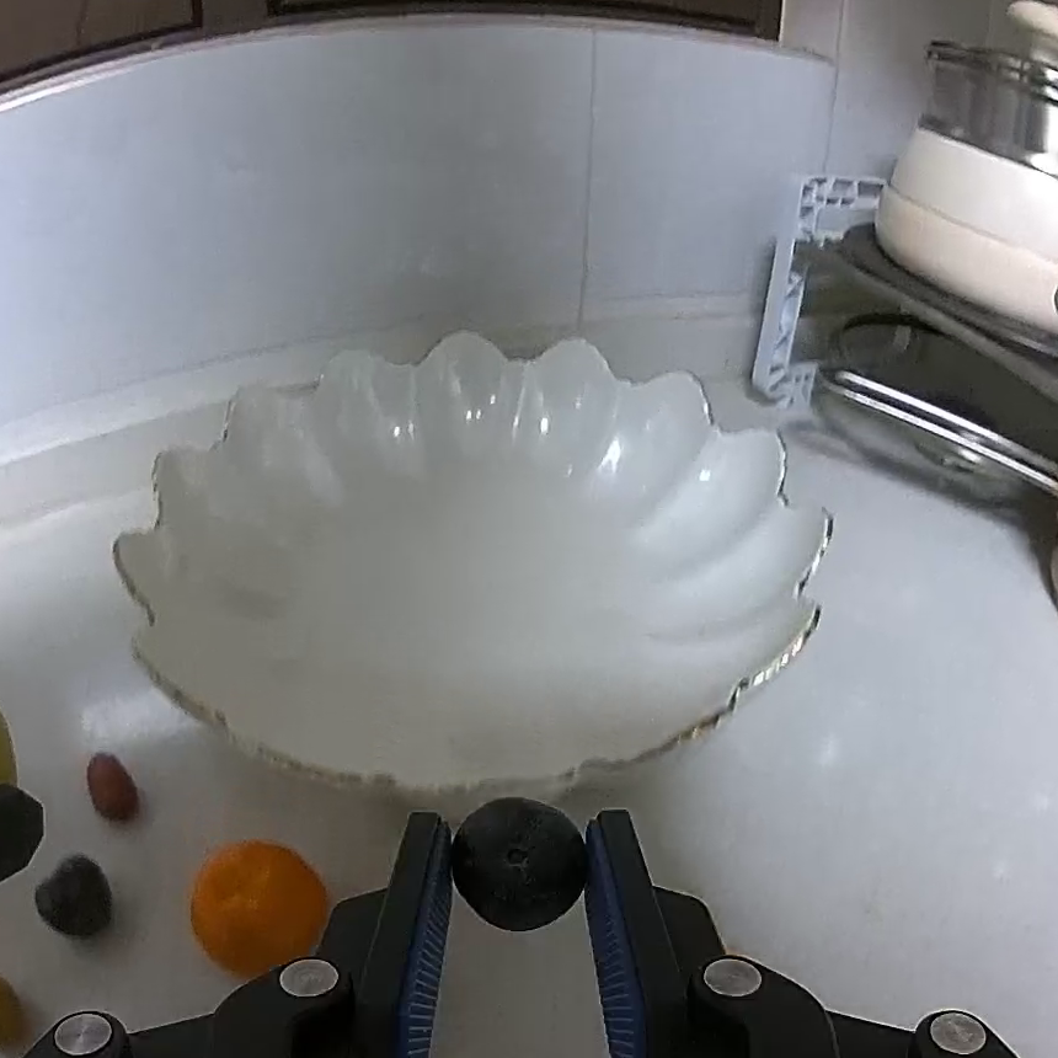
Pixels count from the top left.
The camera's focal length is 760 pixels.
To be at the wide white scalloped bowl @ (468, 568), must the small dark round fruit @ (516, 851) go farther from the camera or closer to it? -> farther
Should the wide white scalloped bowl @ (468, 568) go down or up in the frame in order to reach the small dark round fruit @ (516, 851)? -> down
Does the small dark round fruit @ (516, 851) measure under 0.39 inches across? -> nope
